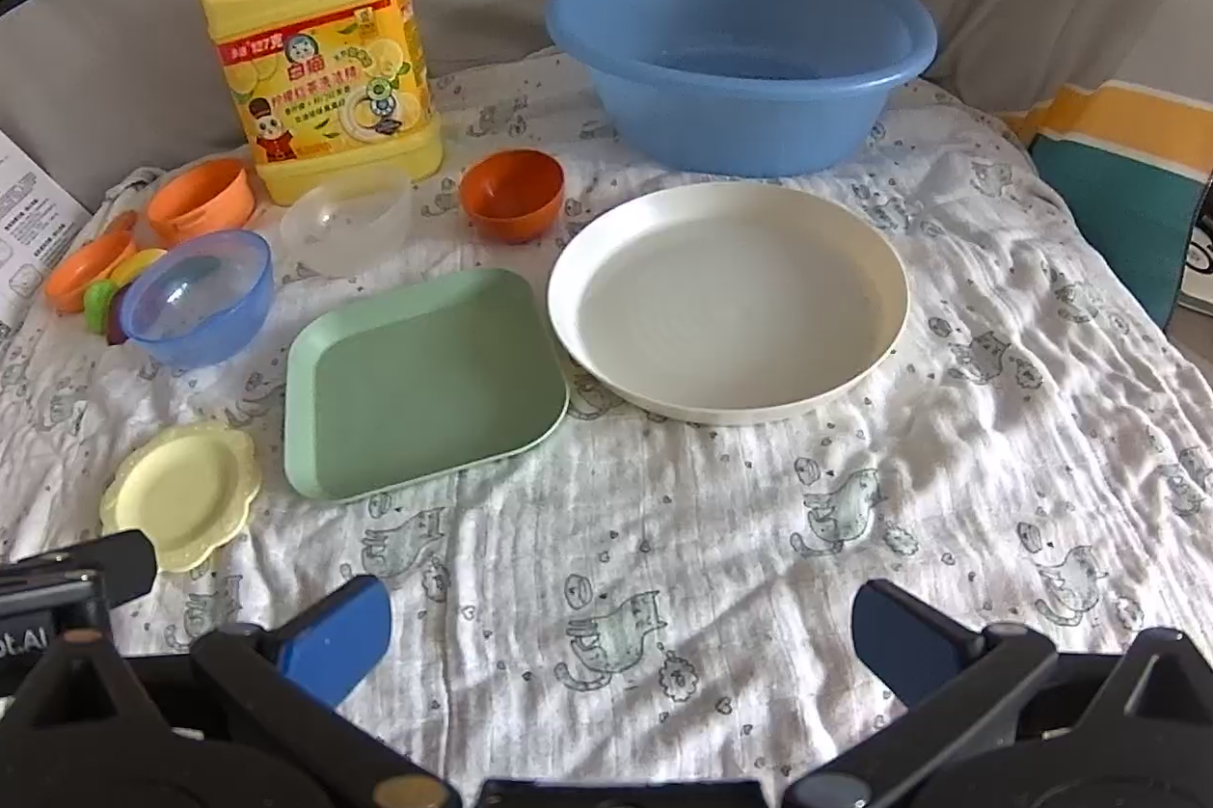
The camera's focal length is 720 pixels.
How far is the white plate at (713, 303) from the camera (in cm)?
37.6
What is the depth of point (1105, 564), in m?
0.253
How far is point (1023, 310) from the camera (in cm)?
35.7
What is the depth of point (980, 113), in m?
0.548
